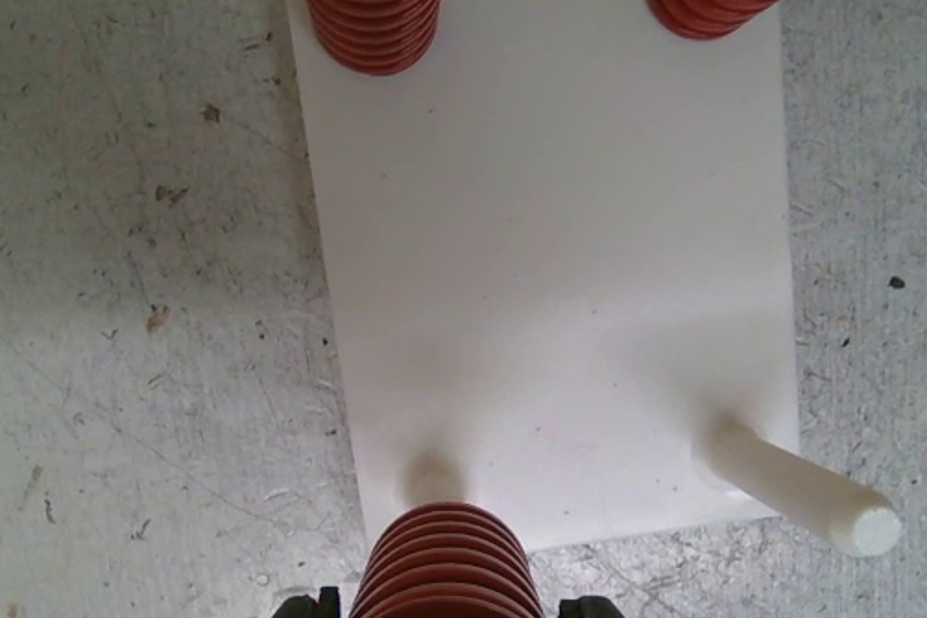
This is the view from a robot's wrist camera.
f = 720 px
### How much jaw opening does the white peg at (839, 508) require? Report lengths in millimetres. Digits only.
12

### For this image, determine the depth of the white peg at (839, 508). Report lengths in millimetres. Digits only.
137

